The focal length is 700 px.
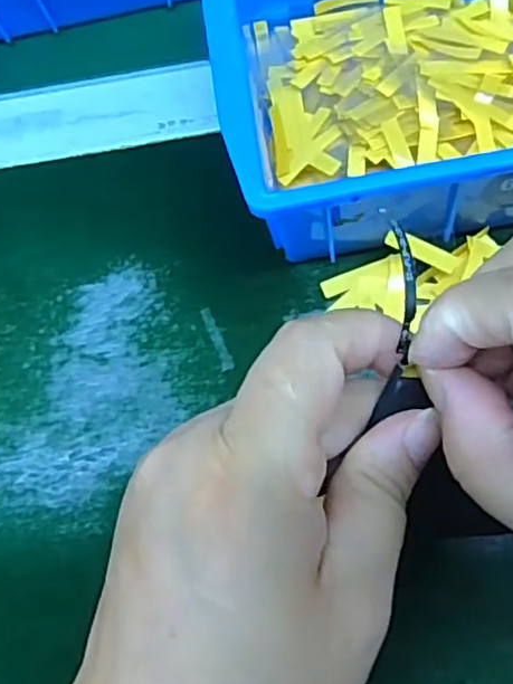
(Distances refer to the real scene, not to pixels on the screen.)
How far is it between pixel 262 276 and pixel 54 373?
0.090 m

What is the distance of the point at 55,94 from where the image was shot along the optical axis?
339 millimetres

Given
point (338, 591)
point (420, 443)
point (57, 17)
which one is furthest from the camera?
point (57, 17)

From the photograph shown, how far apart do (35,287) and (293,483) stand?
19.2cm

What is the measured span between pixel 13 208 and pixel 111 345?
8.1 centimetres

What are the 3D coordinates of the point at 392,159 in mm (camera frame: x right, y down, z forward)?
(54, -73, 268)

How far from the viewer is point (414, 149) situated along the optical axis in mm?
267

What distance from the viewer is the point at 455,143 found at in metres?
0.270

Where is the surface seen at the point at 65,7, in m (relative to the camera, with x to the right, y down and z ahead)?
(-0.091, -0.162, 0.337)

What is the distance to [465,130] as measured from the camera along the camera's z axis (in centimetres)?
26.8

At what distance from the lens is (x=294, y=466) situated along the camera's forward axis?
145 mm

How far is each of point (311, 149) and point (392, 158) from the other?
3.4cm

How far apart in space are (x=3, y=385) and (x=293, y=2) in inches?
8.17

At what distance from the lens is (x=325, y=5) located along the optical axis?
0.301 meters

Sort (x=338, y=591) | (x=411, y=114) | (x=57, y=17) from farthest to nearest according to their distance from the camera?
(x=57, y=17) → (x=411, y=114) → (x=338, y=591)

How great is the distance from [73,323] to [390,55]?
17.2cm

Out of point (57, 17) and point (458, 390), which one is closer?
point (458, 390)

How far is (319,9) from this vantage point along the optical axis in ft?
0.994

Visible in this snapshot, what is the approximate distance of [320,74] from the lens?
28.5cm

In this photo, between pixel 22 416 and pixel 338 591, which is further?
pixel 22 416

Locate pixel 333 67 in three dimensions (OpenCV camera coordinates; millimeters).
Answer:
(33, -117, 286)

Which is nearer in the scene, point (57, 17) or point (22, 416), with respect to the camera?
point (22, 416)

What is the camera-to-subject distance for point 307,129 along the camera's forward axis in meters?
0.283
